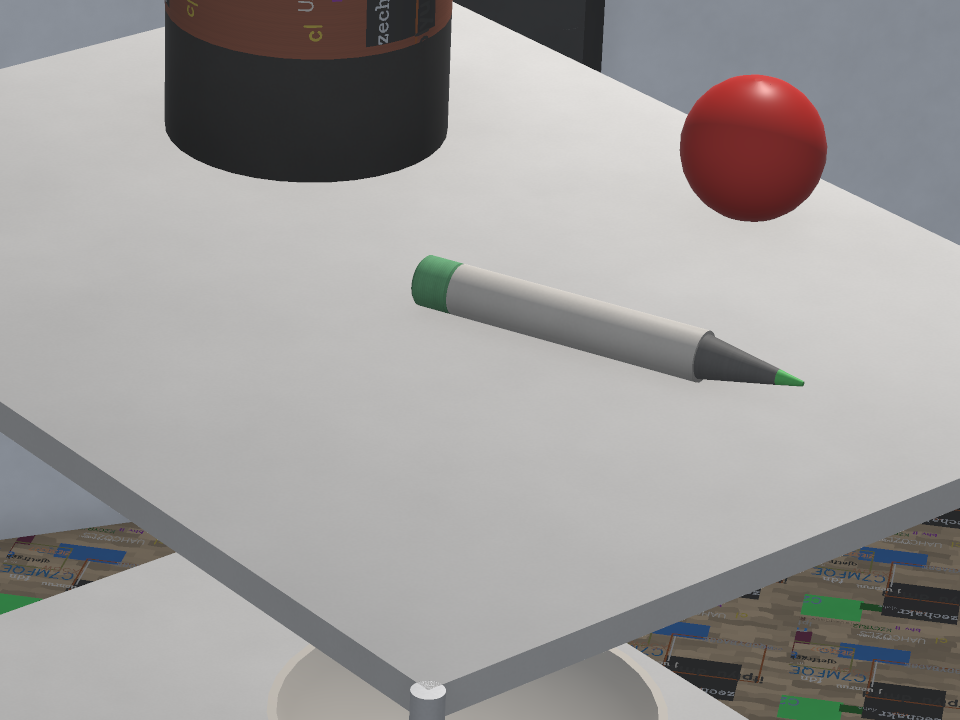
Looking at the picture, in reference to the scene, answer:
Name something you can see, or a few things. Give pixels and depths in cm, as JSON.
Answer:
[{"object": "marker", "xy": [587, 324], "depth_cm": 106.9}]

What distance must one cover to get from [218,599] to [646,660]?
0.150 m

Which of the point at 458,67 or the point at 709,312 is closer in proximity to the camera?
the point at 709,312

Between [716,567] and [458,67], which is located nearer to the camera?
[716,567]

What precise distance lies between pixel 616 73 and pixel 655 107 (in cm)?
267.0

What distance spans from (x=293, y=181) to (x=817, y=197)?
158 millimetres

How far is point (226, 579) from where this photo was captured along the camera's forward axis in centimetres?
97.3

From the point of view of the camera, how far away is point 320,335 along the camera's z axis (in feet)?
3.548

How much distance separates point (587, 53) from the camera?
377.1cm

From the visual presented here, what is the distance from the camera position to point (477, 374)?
3.489 feet

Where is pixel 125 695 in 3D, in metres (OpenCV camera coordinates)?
(-0.117, 0.111, 1.287)

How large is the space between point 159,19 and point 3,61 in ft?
0.506

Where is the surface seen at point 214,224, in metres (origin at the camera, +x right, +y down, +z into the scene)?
(-0.078, -0.040, 1.144)

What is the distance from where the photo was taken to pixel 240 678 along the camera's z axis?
4.264 ft

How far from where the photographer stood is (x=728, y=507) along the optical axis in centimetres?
100.1

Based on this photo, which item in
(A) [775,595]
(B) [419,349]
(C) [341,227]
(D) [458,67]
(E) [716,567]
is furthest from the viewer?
(A) [775,595]

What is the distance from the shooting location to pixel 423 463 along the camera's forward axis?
40.02 inches

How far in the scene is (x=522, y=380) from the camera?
106.1 centimetres
